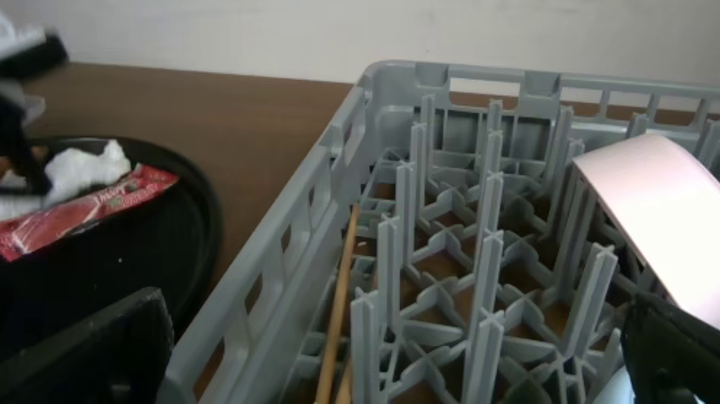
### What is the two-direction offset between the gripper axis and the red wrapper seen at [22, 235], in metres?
Left 0.277 m / down 0.138 m.

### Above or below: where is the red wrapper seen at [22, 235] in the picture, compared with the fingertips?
Above.

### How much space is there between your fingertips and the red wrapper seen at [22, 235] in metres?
Around 0.377 m.

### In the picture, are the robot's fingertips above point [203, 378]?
Yes.

